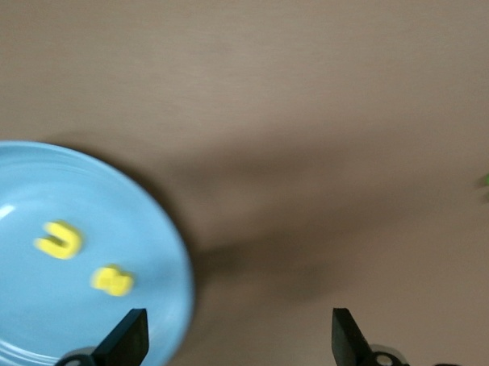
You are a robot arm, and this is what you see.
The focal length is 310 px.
How far ahead of the fingertips, along the gripper's axis, is the blue plate near column 54, row 314? (Unit: mm) No need to be exact. Answer in JSON.
Answer: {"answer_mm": 67}
Need the left-right offset of the blue plate near column 54, row 314 wrt the fingertips. (Unit: mm) No need to be exact. Answer in JSON. Positive means right.
Answer: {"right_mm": -145}
Which way in the onboard image, up or down, gets the tool pointing at the blue plate near column 54, row 314? Answer in JSON.
Answer: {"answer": "down"}
